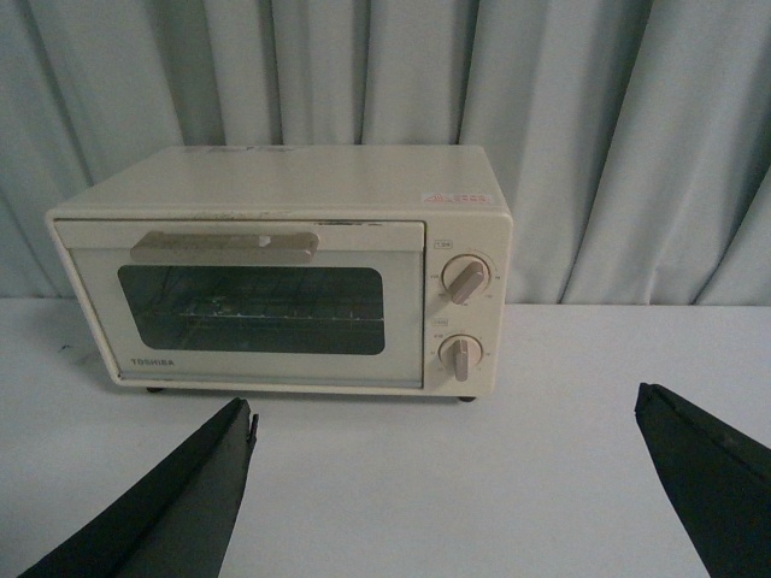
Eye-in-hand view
With the gripper opened to 4.6 inches, will the cream-white oven near (x=402, y=295) fit between the fingers? Write 1 for yes and 0 for no. 0
Tell me how far into the scene the cream-white oven near (x=402, y=295) sits, measured from the camera. Reply in plain English. Measured from the camera, the cream-white oven near (x=402, y=295) is 15.1 inches away.
Longest side of the cream-white oven near (x=402, y=295) — how long? Reply in plain English. The longest side of the cream-white oven near (x=402, y=295) is approximately 13.8 inches.
